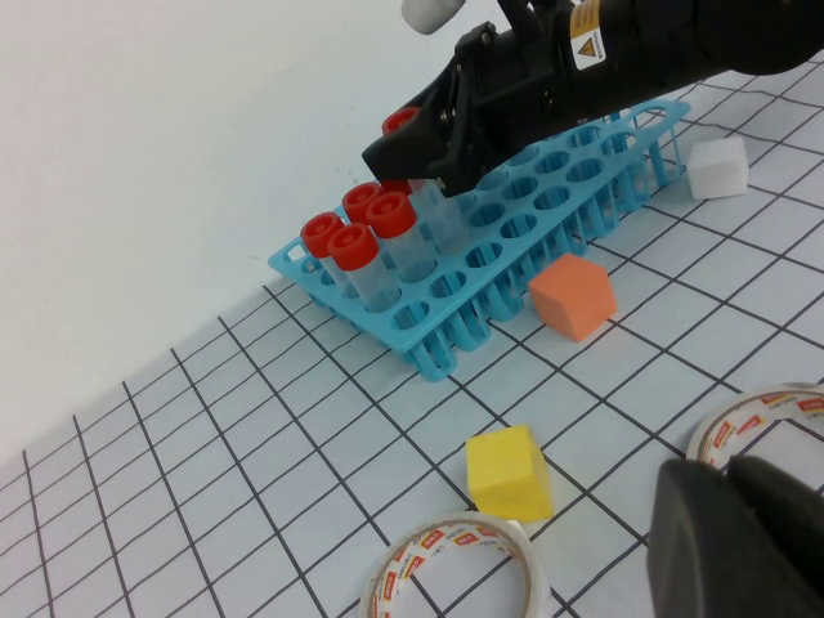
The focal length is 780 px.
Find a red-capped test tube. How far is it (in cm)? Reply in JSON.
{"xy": [316, 234], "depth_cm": 51.8}
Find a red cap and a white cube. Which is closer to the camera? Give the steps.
Red cap: at (353, 245), depth ≈ 48.1 cm
White cube: at (716, 166), depth ≈ 53.3 cm
Depths: 48.1 < 53.3
Answer: red cap
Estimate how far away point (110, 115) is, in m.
0.59
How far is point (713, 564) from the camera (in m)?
0.08
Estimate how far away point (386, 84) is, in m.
0.70
